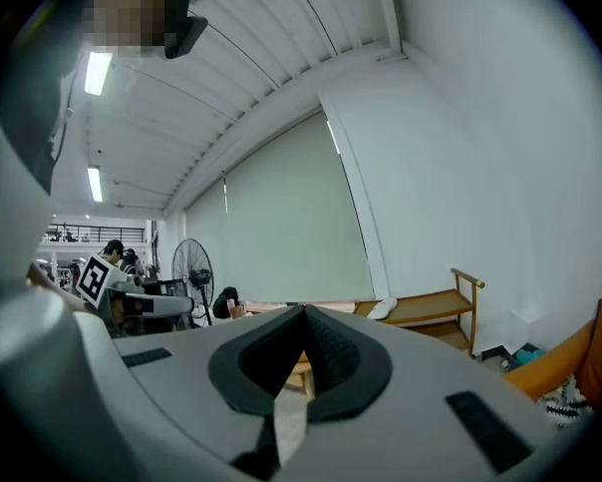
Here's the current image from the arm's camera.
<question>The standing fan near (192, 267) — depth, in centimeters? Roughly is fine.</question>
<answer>133 cm.</answer>
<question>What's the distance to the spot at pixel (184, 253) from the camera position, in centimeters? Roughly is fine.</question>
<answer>It's roughly 137 cm from the lens.</answer>
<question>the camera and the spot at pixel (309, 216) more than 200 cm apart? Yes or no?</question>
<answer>no</answer>
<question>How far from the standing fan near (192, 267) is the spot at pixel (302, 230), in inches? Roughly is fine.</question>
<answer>I get 46 in.</answer>
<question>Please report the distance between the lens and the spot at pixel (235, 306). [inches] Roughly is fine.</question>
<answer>Depth: 75 in.</answer>
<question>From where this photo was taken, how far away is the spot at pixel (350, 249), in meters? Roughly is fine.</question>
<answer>Maybe 1.21 m.</answer>
